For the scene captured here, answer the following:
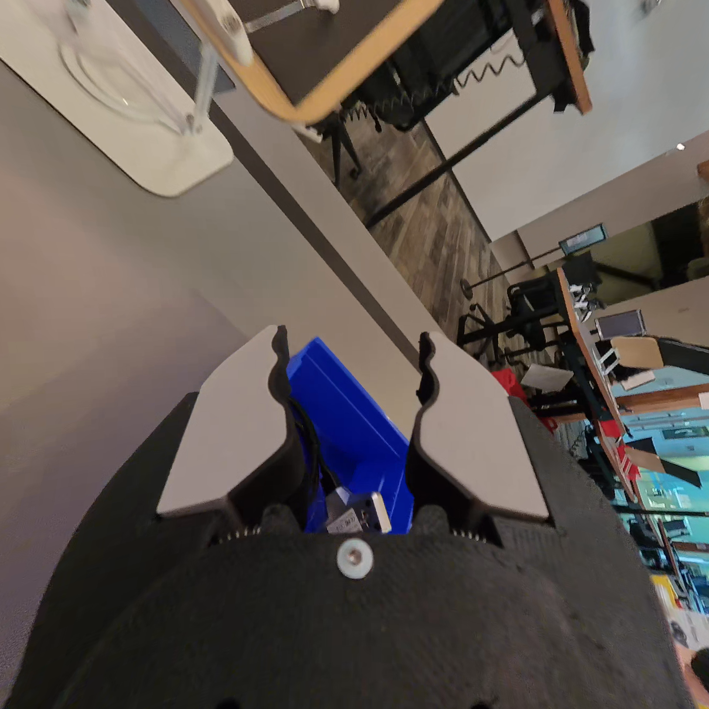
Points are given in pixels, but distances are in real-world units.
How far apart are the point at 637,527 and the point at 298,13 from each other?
19.314 ft

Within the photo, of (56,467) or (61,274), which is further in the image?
(61,274)

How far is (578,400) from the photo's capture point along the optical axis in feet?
8.69

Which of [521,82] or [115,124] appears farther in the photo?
[521,82]

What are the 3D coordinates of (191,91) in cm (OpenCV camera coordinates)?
(-22.0, -35.5, 40.0)

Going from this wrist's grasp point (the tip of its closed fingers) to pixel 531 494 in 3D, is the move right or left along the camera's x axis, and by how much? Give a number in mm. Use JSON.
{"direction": "right", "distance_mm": 37}

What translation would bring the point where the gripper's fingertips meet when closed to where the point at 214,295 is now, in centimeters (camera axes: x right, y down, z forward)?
(-16.2, -5.8, 20.0)

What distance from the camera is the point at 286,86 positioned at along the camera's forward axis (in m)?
0.26

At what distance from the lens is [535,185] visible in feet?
12.55

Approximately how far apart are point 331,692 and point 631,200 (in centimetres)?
717.6

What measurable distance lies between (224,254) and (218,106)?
0.796ft

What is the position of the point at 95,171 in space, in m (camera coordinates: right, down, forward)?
(-0.252, -0.178, 0.289)

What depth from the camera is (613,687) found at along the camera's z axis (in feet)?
0.12

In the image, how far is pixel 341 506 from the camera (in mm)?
321

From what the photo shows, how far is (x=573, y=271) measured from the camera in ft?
8.02

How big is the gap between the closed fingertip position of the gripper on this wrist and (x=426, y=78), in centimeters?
212.3

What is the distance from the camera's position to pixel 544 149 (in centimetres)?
355.2

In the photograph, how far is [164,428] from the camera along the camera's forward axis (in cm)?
7.6

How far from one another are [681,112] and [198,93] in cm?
499.3

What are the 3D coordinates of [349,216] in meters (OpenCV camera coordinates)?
(-0.011, -0.279, 0.601)

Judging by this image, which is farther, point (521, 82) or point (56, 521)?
point (521, 82)

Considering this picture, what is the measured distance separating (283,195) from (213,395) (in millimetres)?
477

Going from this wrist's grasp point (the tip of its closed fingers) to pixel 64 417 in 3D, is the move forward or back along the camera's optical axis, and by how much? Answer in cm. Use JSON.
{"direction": "forward", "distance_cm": 8.3}

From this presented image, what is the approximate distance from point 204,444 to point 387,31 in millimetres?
373

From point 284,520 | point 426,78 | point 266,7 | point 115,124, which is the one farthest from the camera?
point 426,78

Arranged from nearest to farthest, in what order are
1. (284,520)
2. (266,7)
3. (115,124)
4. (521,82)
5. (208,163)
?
(284,520) → (266,7) → (115,124) → (208,163) → (521,82)

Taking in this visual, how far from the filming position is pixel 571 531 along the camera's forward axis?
57 millimetres
